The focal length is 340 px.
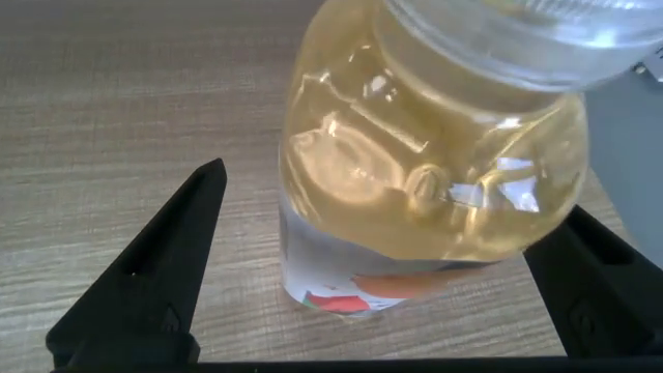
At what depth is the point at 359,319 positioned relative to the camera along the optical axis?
18.1cm

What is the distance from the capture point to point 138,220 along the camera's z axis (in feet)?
0.609
